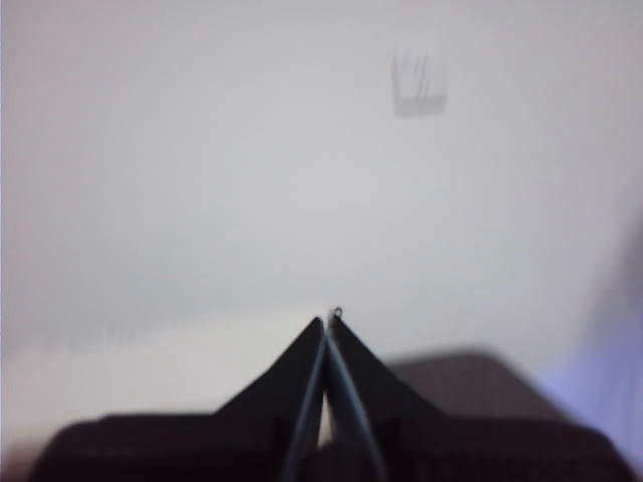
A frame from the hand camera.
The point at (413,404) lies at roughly 8.5 cm from the camera.
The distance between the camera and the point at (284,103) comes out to 70.5 cm.
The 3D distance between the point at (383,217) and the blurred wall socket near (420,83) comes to 22.7 cm.
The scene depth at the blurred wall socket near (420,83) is 74.4 cm.
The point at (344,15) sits 69.5 cm from the camera.
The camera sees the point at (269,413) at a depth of 8.0 cm.
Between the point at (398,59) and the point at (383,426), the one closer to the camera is the point at (383,426).
